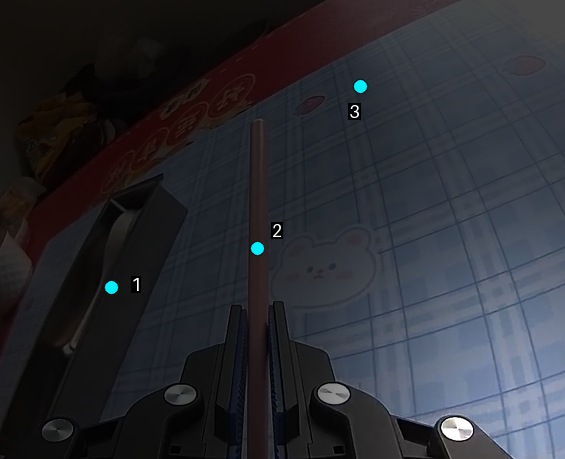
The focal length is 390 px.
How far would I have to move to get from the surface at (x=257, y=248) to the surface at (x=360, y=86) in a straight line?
8.2 inches
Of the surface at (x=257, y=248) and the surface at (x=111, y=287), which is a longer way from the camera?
the surface at (x=111, y=287)
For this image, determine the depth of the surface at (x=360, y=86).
11.6 inches
